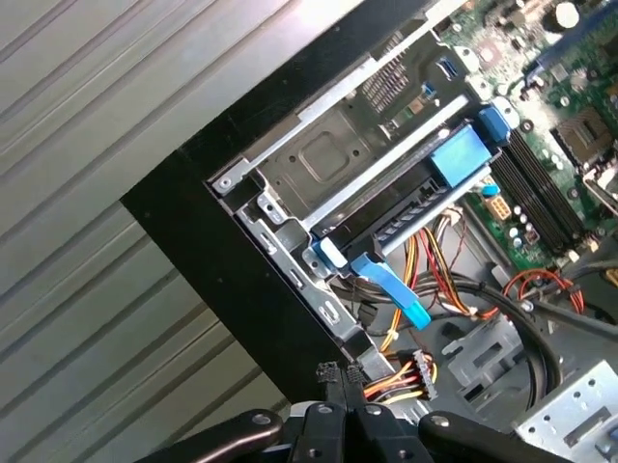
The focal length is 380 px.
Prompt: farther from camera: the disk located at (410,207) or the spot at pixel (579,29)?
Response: the spot at pixel (579,29)

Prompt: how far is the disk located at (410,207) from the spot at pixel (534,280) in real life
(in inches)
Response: 8 inches

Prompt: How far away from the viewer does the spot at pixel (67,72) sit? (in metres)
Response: 0.34 metres

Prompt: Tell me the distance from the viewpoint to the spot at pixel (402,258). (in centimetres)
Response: 35 centimetres

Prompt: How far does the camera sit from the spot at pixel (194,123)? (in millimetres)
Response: 349 millimetres

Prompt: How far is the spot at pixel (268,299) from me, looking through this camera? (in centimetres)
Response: 18 centimetres

